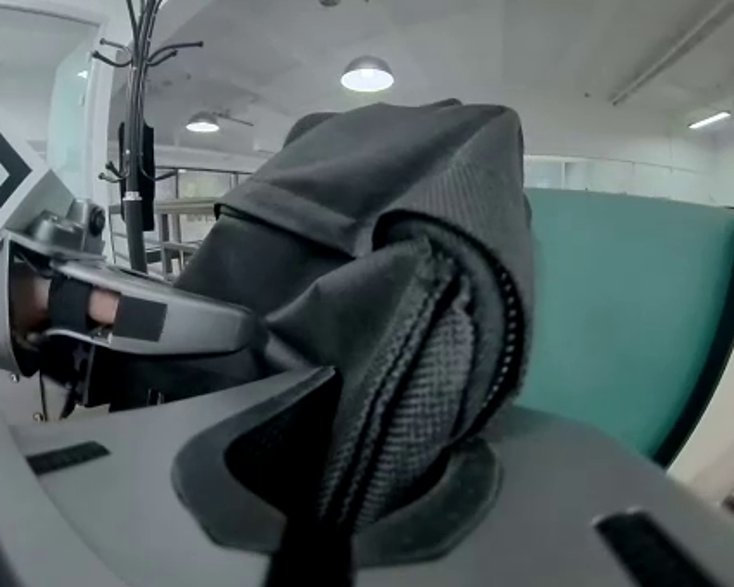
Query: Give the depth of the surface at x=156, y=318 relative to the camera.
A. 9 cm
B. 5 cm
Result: A
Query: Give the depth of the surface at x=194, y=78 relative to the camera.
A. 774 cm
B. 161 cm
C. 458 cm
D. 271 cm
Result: D
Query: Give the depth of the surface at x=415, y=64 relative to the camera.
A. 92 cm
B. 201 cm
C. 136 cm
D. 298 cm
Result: D
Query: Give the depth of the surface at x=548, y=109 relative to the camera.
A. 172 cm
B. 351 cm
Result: B
